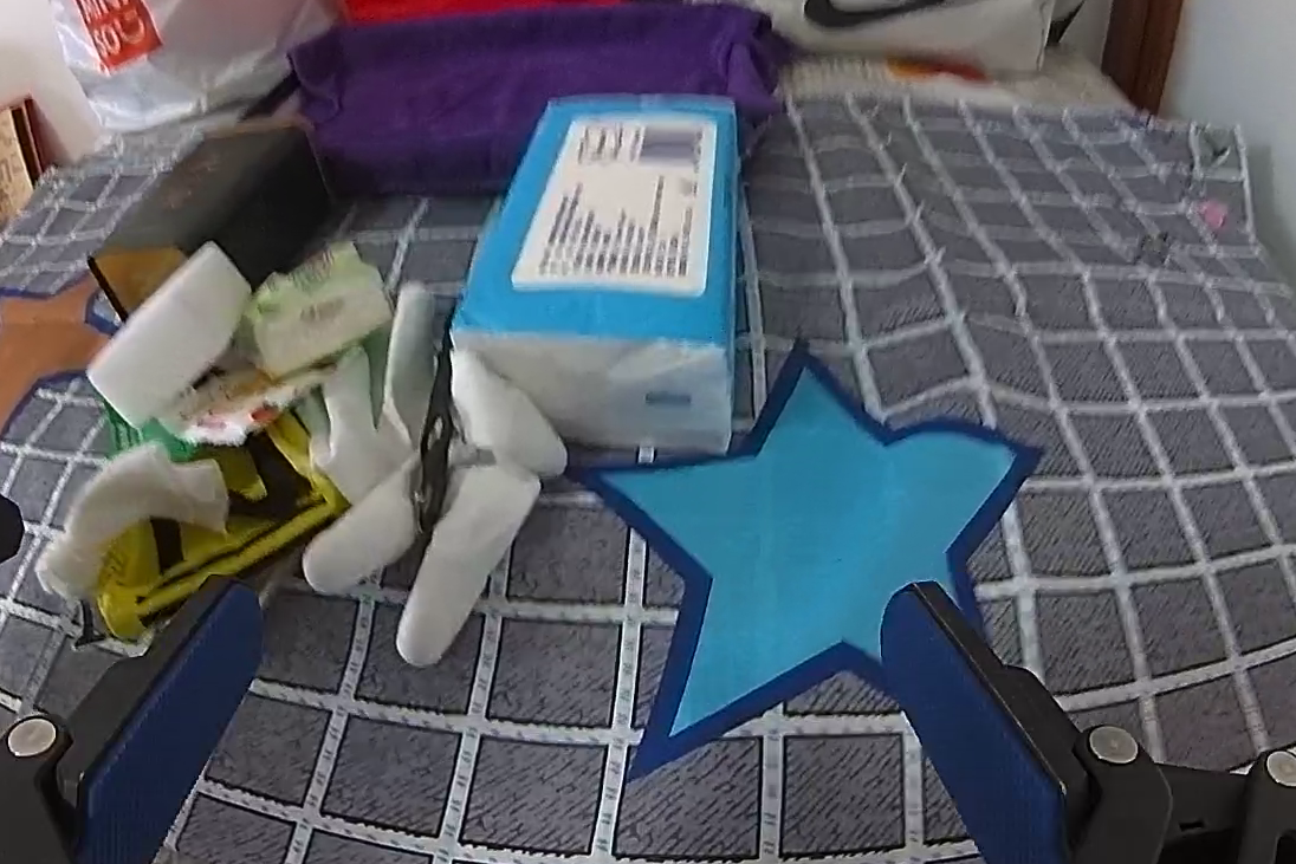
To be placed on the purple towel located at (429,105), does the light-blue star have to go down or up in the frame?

up

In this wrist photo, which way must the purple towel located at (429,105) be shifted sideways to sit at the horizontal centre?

right

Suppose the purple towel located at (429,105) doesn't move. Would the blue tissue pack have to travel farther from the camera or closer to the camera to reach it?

farther

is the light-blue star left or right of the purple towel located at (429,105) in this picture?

right

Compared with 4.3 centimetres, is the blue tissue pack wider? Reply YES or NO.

YES

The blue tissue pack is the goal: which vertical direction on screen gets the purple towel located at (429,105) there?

down

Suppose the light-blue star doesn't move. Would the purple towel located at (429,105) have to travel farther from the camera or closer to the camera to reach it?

closer

